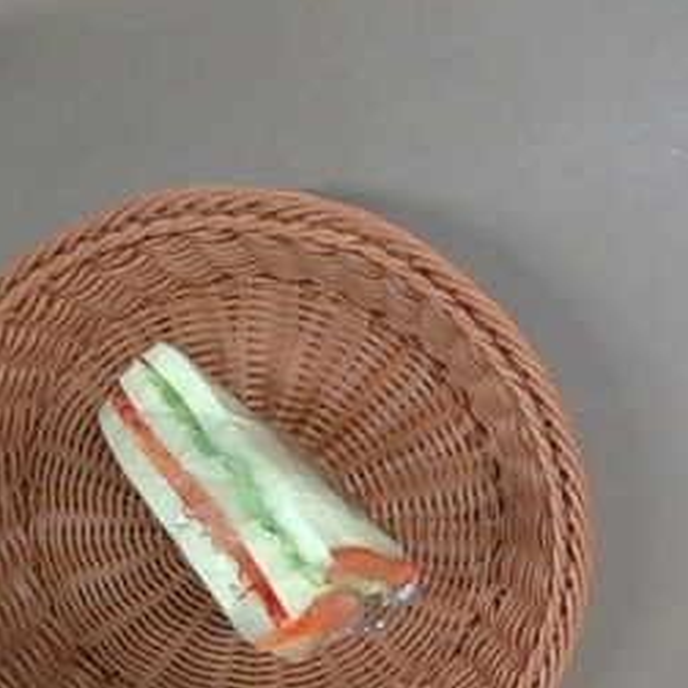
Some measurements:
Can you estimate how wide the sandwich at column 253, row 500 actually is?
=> 5.9 cm
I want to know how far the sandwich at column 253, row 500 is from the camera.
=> 40.3 cm
